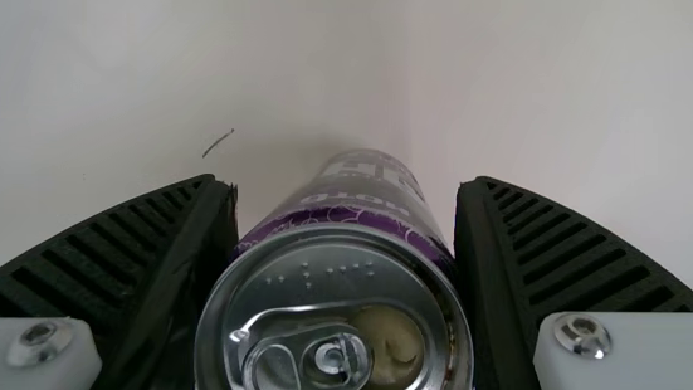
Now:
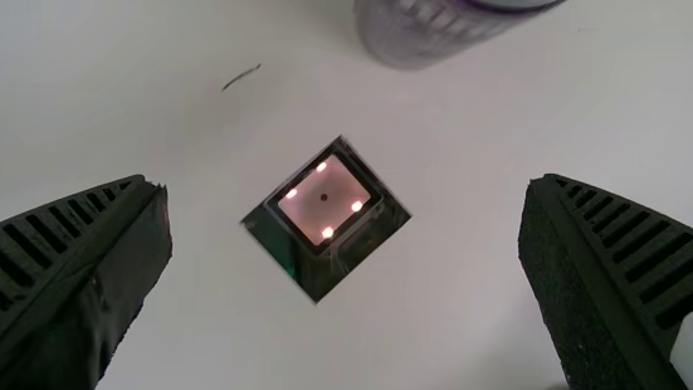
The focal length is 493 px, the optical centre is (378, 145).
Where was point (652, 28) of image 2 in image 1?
[619, 30]
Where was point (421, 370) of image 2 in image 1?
out of view
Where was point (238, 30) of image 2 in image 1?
[209, 100]
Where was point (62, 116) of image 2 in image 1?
[62, 203]
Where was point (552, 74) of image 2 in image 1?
[522, 93]
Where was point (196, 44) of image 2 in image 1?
[173, 119]
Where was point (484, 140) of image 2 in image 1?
[462, 169]
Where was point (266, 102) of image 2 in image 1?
[243, 163]
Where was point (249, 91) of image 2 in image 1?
[227, 155]
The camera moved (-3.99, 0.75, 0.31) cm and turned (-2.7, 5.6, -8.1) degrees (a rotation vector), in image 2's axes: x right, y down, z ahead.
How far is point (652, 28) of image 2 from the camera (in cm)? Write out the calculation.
In image 1: (619, 30)
Lens distortion: small
Corrected for the turn = (619, 30) rotated by (2.7, -5.6, 8.1) degrees = (579, 42)
Disparity in x = 579 − 652 = -73 px
Pixels from centre = 579 − 378 = 201 px
Depth = (focal length × move right − pixels from centre × move ahead) / disparity = (493 × (-3.99) − 201 × 0.31) / (-73) = (-1967.07 − 62.31) / (-73) = -2029.38 / (-73) = 27.8 cm
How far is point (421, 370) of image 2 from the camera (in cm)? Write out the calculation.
In image 1: out of view, so can't triangulate
Depth by eye ≈ 27.4 cm
